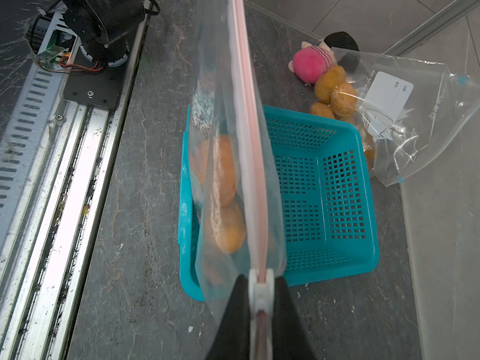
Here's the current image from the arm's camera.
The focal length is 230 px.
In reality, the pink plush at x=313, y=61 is 4 inches wide.
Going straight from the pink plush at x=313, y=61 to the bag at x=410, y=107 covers 9 inches.
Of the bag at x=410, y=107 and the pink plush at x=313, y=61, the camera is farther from the pink plush.
